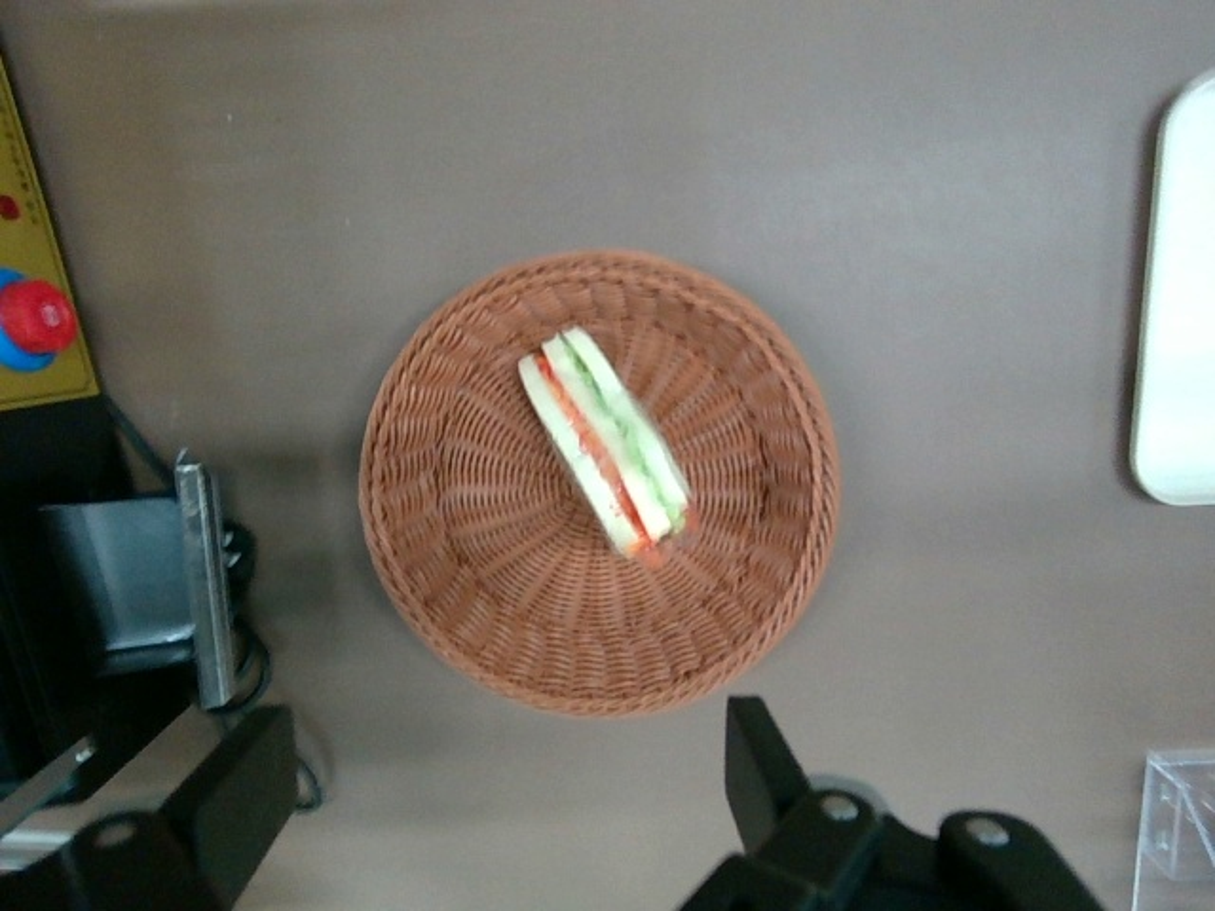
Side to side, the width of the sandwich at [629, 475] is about 5.1cm.
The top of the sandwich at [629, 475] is 12.9cm above the table.
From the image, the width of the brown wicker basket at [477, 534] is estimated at 28.9cm.
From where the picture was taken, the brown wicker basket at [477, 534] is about 49.8cm away.
